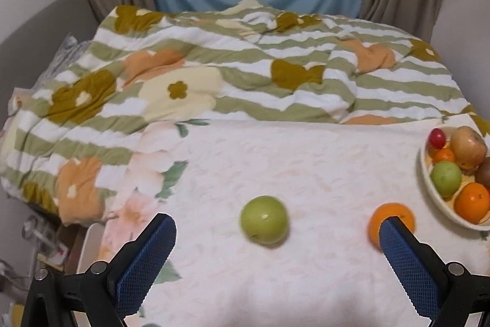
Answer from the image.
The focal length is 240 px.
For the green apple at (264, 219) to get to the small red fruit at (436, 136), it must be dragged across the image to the right.
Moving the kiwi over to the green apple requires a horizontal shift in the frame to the left.
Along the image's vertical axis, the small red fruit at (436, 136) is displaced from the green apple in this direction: up.
